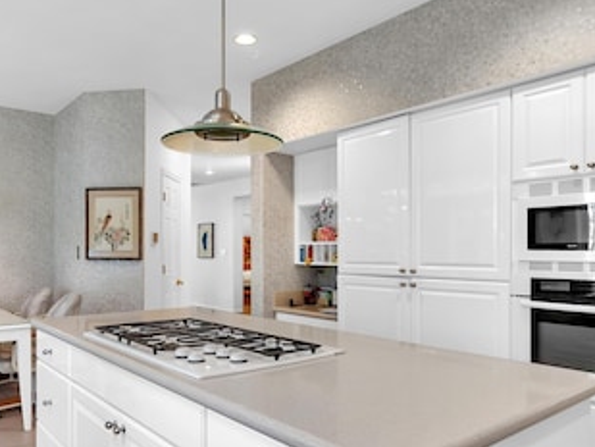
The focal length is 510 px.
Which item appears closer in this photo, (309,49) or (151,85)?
(309,49)

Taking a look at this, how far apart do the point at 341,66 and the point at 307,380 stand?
2.73 meters

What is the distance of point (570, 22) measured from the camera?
2.55 metres

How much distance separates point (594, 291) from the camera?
249cm

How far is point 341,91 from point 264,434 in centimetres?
292

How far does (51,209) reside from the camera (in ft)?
17.0

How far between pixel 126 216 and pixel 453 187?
2.90m

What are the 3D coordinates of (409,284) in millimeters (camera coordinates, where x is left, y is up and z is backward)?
(-661, -377, -3184)

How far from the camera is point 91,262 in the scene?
4.63m

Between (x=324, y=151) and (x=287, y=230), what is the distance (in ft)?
2.42

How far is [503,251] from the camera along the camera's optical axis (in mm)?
2770

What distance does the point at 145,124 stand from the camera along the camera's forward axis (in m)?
4.65

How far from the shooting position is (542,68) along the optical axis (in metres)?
2.62

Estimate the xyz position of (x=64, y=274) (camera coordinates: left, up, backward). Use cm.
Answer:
(238, -52, -489)

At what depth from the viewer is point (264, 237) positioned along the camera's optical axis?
422cm

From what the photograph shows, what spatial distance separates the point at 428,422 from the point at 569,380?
60cm

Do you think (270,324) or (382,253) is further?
(382,253)

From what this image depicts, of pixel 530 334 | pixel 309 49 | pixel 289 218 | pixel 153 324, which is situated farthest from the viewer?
pixel 289 218

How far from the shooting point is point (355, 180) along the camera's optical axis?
139 inches

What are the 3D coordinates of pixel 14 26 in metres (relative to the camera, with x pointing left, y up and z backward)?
(1.89, 1.31, -3.23)

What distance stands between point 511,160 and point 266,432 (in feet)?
7.24

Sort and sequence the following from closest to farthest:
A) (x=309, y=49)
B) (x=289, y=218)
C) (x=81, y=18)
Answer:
(x=81, y=18) → (x=309, y=49) → (x=289, y=218)

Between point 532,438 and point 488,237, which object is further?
point 488,237
